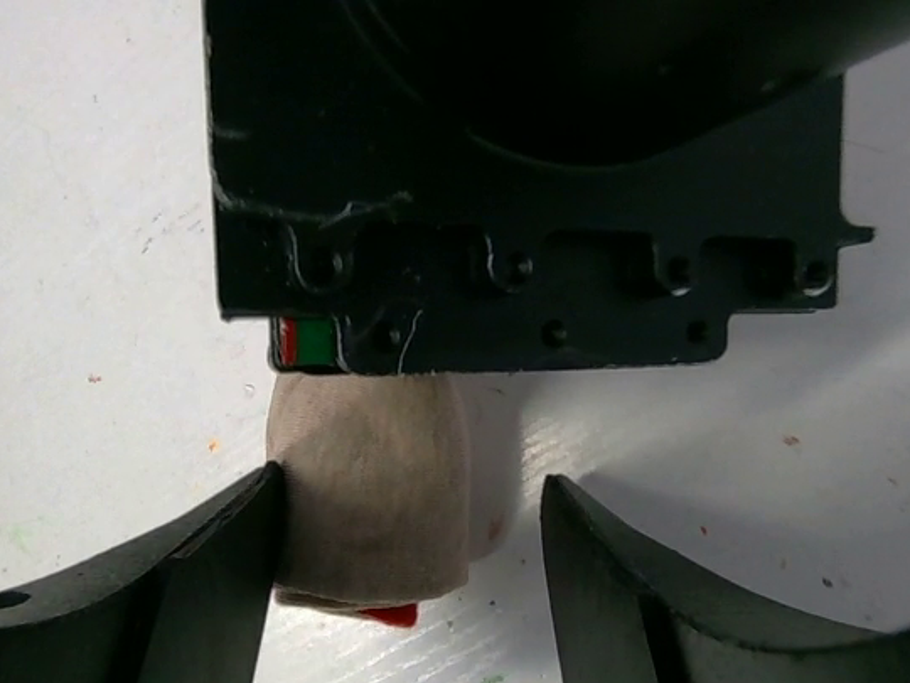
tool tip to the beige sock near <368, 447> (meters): 0.016
